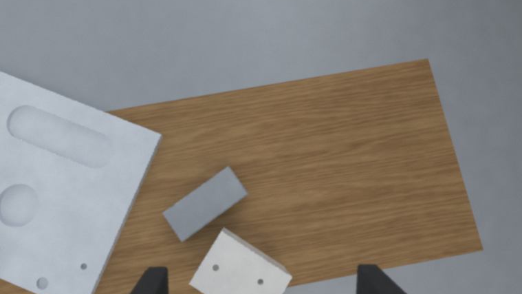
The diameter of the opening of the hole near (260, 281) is 0.5 centimetres.
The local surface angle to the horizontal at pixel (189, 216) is 0 degrees.
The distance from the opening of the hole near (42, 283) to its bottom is 0.4 centimetres.
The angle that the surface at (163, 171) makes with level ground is 0 degrees.
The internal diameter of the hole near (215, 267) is 0.6 centimetres.
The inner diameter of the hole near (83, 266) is 0.6 centimetres.
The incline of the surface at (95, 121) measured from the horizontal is 0 degrees.
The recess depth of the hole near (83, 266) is 0.5 centimetres.
